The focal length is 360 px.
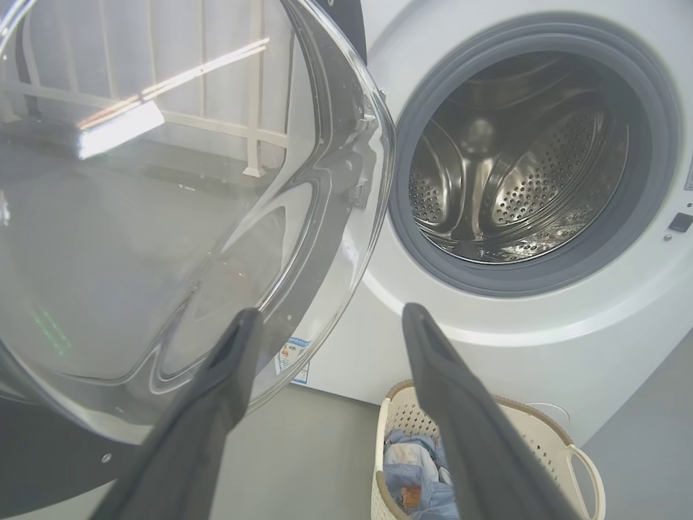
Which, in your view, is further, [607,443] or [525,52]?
[607,443]

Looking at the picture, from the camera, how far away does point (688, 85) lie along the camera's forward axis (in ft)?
1.091

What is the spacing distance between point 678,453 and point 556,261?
1.814 ft

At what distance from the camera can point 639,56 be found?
0.327 m

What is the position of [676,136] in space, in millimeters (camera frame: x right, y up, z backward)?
(344, 129, -357)

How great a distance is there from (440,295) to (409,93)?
0.273 m

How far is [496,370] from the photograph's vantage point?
0.549 meters

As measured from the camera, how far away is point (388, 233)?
0.461m

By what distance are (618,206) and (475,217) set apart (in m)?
0.160

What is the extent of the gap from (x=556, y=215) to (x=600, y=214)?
0.155 ft

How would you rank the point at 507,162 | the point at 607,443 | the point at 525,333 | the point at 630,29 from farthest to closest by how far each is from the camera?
the point at 607,443 → the point at 525,333 → the point at 507,162 → the point at 630,29

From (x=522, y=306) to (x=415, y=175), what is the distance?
0.249m

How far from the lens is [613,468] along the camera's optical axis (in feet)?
2.047

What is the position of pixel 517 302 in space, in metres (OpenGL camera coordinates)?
(0.242, -0.060, -0.507)

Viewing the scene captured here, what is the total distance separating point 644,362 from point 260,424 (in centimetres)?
58.2

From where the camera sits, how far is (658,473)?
0.625m

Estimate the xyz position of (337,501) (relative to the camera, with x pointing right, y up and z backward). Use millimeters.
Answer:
(-12, -348, -517)

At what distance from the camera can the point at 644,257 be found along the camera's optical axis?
43.7 cm

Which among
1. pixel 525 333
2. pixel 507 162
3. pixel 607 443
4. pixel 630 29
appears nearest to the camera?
pixel 630 29

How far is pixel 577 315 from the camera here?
49.6 cm

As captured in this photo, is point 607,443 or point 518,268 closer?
point 518,268

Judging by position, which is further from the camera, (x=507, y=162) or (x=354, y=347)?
(x=354, y=347)

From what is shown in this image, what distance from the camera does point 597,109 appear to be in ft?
1.210
